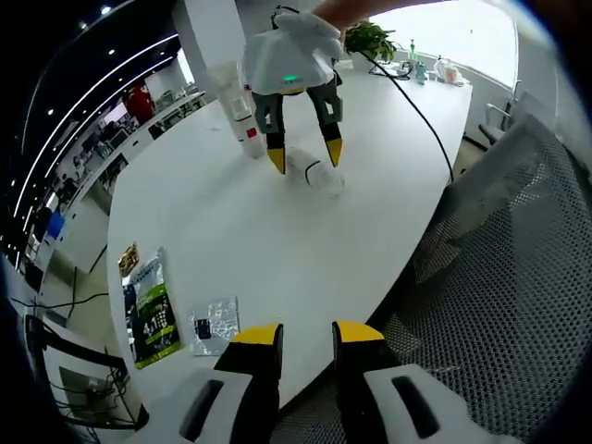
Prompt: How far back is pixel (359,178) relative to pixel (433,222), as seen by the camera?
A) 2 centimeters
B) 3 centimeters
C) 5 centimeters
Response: C) 5 centimeters

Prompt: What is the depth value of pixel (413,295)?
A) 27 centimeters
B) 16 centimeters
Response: B) 16 centimeters

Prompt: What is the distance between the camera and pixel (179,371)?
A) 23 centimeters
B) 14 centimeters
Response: B) 14 centimeters

